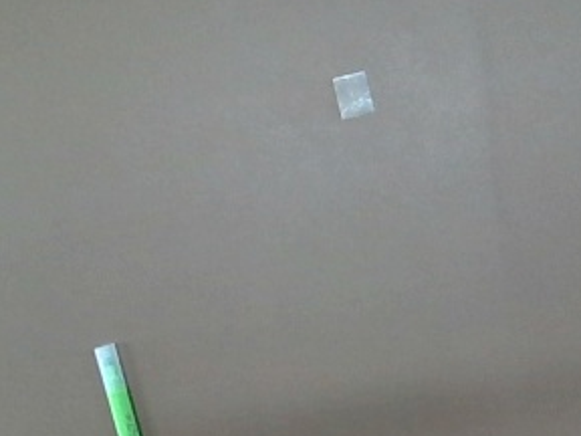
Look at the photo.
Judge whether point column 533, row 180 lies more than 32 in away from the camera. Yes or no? no
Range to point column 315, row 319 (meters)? 0.570 m
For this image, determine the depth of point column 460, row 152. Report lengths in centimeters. 55.8 cm
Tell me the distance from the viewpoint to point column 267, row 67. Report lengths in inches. 22.7 in
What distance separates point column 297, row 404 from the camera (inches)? 22.5 in
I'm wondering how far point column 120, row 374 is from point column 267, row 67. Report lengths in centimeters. 24.9 cm
